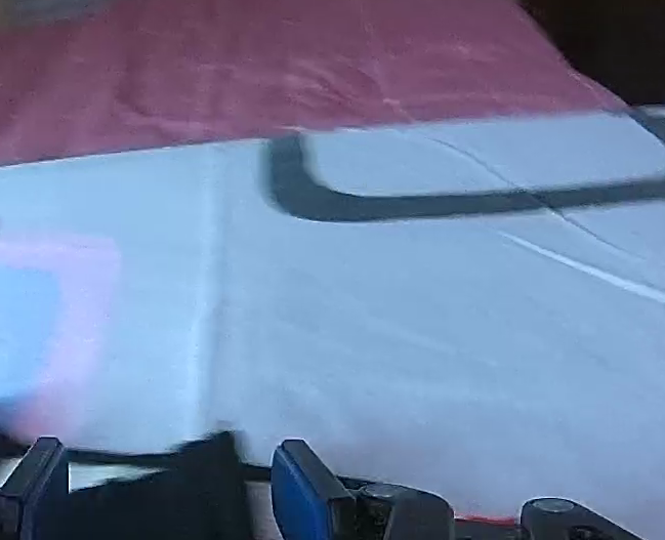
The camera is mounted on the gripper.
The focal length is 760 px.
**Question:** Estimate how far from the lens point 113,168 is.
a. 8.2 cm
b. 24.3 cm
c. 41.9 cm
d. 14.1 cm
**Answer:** c

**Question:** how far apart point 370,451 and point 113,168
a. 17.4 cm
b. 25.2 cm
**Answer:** b

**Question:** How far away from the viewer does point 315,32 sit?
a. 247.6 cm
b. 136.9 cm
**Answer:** b

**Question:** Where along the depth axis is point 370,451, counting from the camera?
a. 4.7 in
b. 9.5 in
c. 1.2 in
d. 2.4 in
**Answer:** b

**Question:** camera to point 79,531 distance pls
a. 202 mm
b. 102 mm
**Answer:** a

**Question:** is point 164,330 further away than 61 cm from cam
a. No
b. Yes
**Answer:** a

